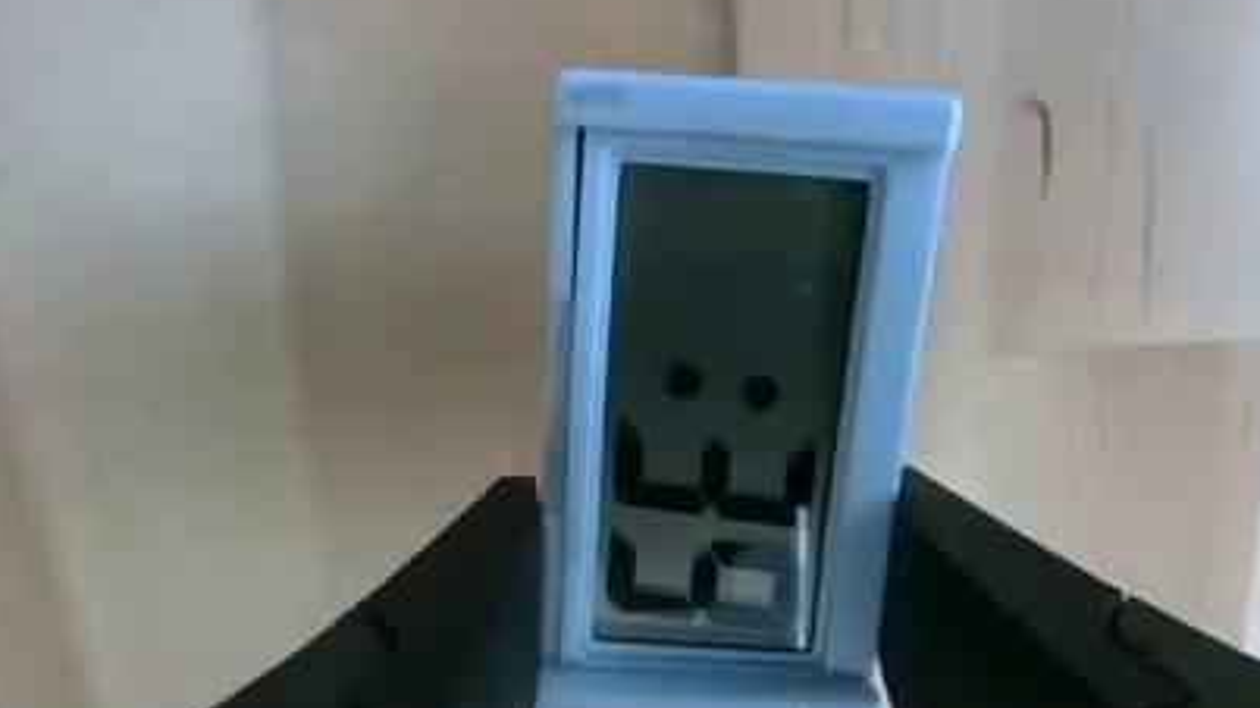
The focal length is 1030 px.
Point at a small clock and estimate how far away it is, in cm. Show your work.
Position in the image: (744, 186)
Edges: (551, 390), (908, 411)
Size in pixels = √((908 − 551)² + (411 − 390)²) = 358 px
Real size ≈ 3.2 cm
Depth = focal length × real size ÷ size in pixels = 1030 × 3.2 ÷ 358 = 9.2 cm
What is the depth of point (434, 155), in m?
0.12
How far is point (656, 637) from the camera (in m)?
0.10
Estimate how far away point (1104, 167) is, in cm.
13.1
